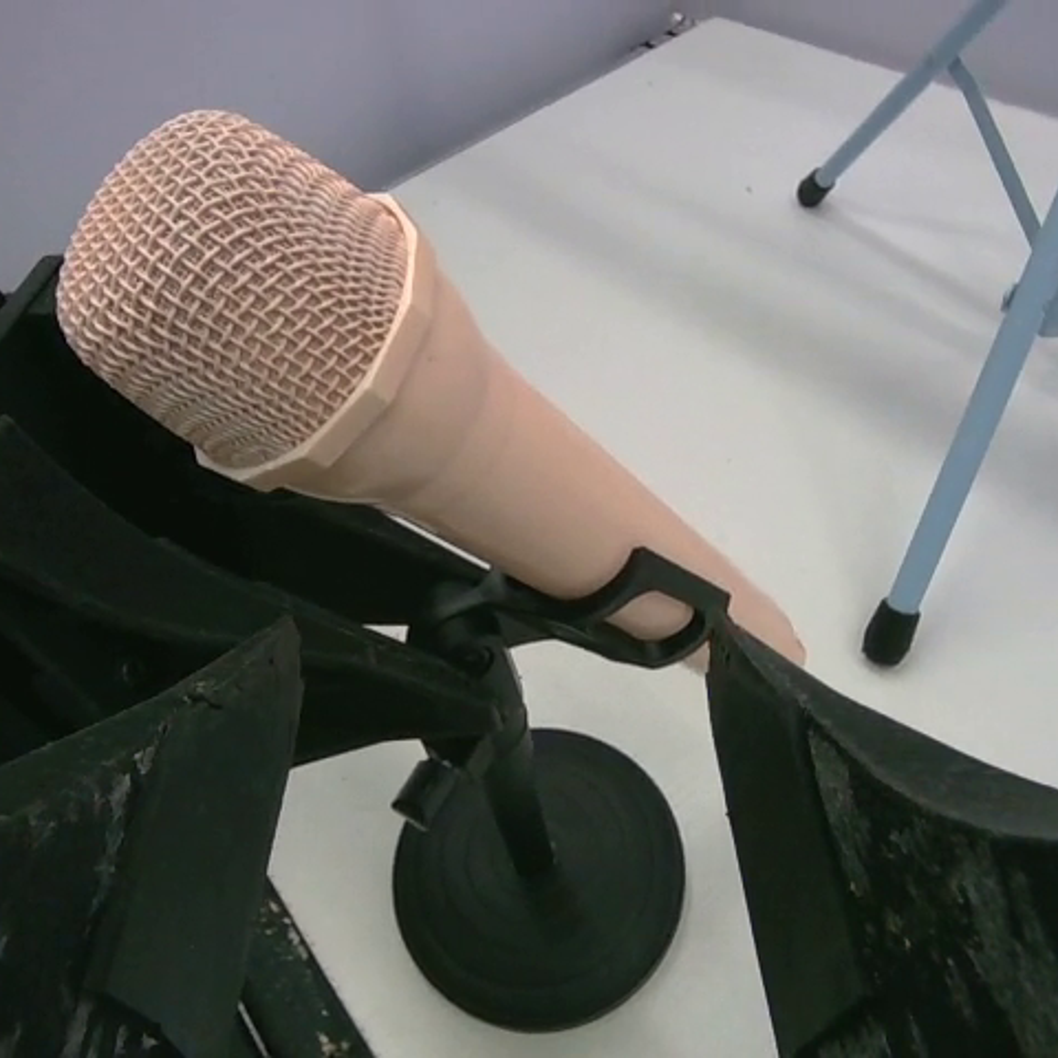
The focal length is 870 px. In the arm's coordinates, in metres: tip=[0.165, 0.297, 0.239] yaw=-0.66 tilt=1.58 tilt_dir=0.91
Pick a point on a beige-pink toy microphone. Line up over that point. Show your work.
Beige-pink toy microphone: at (263, 303)
Spot straight below the gripper: (600, 968)
Gap right in the image ≈ -0.022 m
Gap up in the image ≈ 0.015 m
Image right, in the arm's axes = (cos(yaw), sin(yaw)) = (cos(-0.66), sin(-0.66)) = (0.790, -0.613)
Image up, in the arm's axes = (-sin(yaw), cos(yaw)) = (0.613, 0.790)
Move = gap right × image right + gap up × image up = -0.022 × (0.790, -0.613) + 0.015 × (0.613, 0.790) = (-0.008, 0.025) m
Target = tip + move = (0.165, 0.297) + (-0.008, 0.025) = (0.157, 0.322) m
Distance to move = √((-0.008)² + 0.025²) = 0.026 m
Lined up to begin with (within 0.02 m)? 0.026 ≥ 0.02, so no
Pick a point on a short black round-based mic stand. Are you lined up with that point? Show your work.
Short black round-based mic stand: at (538, 860)
Spot straight below the gripper: (600, 968)
Gap right in the image ≈ -0.020 m
Gap up in the image ≈ 0.036 m
Image right, in the arm's axes = (cos(yaw), sin(yaw)) = (cos(-0.66), sin(-0.66)) = (0.790, -0.613)
Image up, in the arm's axes = (-sin(yaw), cos(yaw)) = (0.613, 0.790)
Move = gap right × image right + gap up × image up = -0.020 × (0.790, -0.613) + 0.036 × (0.613, 0.790) = (0.006, 0.041) m
Target = tip + move = (0.165, 0.297) + (0.006, 0.041) = (0.171, 0.338) m
Distance to move = √(0.006² + 0.041²) = 0.041 m
Lined up (within 0.02 m)? 0.041 ≥ 0.02, so no
